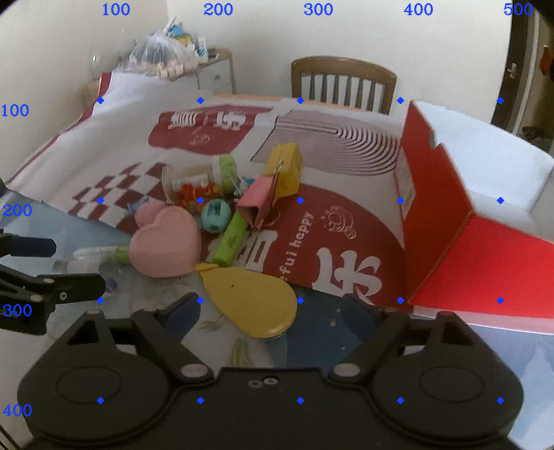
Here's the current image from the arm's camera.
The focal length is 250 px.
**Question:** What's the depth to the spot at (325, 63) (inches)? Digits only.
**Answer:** 35.2

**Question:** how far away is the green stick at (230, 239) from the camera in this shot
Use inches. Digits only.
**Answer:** 9.1

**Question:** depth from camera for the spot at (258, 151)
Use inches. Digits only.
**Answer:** 14.3

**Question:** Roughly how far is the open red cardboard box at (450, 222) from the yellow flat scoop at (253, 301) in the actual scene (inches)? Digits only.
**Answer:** 5.9

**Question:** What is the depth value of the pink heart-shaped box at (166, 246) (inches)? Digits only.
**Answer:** 8.3

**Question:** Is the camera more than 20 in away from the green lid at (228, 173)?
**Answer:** No

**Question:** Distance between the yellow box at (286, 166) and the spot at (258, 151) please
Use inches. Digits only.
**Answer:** 4.4

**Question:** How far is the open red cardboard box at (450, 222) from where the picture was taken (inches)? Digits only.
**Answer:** 5.4

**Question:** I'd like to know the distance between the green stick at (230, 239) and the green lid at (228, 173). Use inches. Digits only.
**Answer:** 3.1

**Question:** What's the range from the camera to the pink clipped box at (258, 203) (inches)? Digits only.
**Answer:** 9.1

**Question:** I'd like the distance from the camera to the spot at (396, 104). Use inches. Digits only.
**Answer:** 37.9

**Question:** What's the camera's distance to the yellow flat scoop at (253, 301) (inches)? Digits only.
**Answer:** 7.4

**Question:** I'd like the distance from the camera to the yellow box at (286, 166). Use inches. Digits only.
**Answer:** 10.5

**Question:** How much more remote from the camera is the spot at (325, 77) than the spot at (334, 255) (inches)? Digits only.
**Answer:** 29.1

